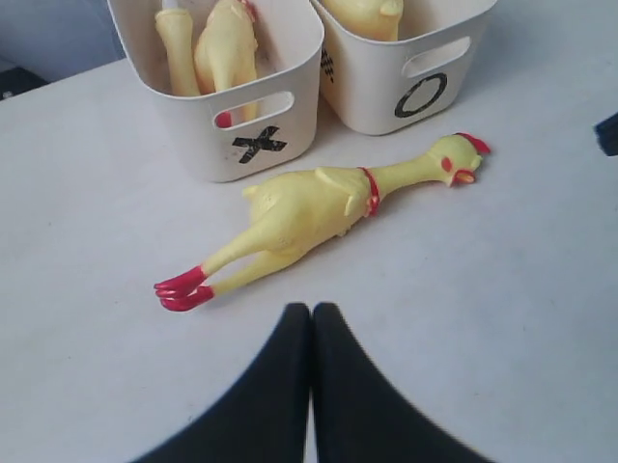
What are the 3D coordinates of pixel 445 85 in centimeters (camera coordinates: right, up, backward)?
(15.3, 13.8, -52.9)

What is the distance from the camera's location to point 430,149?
51.3cm

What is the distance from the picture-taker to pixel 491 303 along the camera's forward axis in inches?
18.01

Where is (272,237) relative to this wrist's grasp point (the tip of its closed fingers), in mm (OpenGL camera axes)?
(-33, 7, -302)

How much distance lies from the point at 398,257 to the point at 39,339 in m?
0.351

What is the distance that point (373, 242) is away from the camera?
0.493 meters

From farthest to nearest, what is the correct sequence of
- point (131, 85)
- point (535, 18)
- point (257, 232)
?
point (535, 18) → point (131, 85) → point (257, 232)

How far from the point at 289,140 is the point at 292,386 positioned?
0.442 meters

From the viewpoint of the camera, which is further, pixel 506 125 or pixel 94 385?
pixel 506 125

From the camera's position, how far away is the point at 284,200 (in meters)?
0.424

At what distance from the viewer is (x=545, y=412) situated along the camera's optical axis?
1.333ft

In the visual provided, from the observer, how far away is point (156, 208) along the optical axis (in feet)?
1.700

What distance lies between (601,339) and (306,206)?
0.294m

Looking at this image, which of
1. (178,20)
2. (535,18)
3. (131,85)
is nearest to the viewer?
(178,20)

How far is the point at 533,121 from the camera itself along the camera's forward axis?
1.896 feet

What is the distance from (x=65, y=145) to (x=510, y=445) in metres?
0.555

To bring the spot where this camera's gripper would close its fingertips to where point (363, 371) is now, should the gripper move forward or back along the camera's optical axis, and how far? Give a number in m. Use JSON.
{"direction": "back", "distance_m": 0.036}

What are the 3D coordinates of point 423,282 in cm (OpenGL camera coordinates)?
(11.4, -7.1, -46.9)

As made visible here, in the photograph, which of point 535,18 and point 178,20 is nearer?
point 178,20

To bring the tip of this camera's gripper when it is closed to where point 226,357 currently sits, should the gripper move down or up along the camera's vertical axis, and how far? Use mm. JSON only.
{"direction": "down", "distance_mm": 102}

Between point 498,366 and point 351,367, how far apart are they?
1.291 ft

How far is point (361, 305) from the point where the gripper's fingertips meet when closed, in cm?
34.6

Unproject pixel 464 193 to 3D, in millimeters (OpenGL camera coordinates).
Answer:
(173, 18, -524)

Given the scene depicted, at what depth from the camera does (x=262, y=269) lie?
17.82 inches

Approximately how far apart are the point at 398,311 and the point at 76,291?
31.3cm

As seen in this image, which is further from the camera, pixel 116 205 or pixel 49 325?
pixel 116 205

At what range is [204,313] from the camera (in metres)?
0.456
